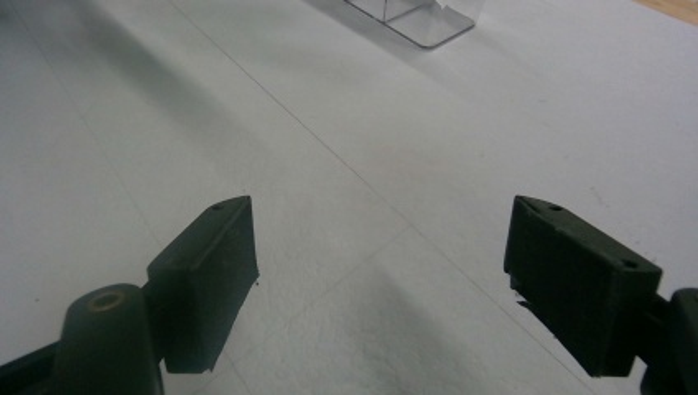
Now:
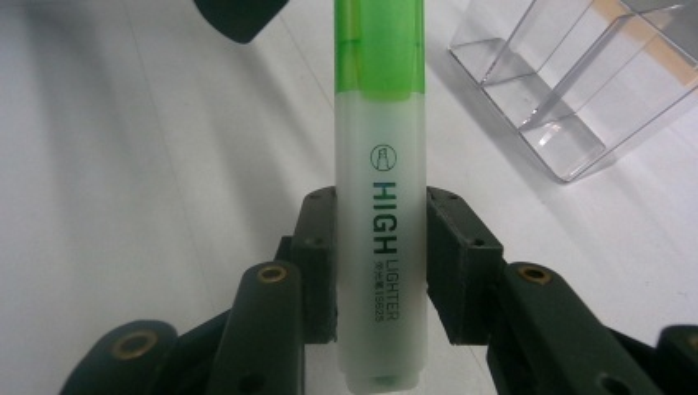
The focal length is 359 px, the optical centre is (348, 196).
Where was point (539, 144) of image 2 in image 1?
[403, 27]
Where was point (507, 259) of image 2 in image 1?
[385, 110]
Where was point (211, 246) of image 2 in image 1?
[124, 159]
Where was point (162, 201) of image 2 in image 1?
[77, 140]
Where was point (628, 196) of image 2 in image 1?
[489, 47]
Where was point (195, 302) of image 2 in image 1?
[116, 197]
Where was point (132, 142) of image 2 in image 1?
[43, 107]
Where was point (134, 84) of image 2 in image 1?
[37, 68]
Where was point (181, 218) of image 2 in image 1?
[96, 147]
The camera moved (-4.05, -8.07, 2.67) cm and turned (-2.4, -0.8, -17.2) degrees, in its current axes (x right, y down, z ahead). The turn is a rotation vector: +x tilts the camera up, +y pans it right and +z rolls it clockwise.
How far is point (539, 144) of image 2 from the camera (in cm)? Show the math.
Same point in image 1: (403, 27)
Lens distortion: small
With the camera's turn undone = (403, 27) rotated by (2.4, 0.8, 17.2) degrees = (460, 33)
Disparity in y = 33 - 144 = -111 px
Pixels from centre = 33 - 196 = -163 px
Depth = (focal length × move down - pixels from centre × move ahead) / disparity = (359 × (-8.07) - (-163) × 2.67) / (-111) = (-2897.13 - (-435.21)) / (-111) = -2461.92 / (-111) = 22.2 cm
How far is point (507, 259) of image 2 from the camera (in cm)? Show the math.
Same point in image 1: (385, 110)
Lens distortion: small
With the camera's turn undone = (385, 110) rotated by (2.4, 0.8, 17.2) degrees = (417, 110)
Disparity in y = 110 - 259 = -149 px
Pixels from centre = 110 - 196 = -86 px
Depth = (focal length × move down - pixels from centre × move ahead) / disparity = (359 × (-8.07) - (-86) × 2.67) / (-149) = (-2897.13 - (-229.62)) / (-149) = -2667.51 / (-149) = 17.9 cm
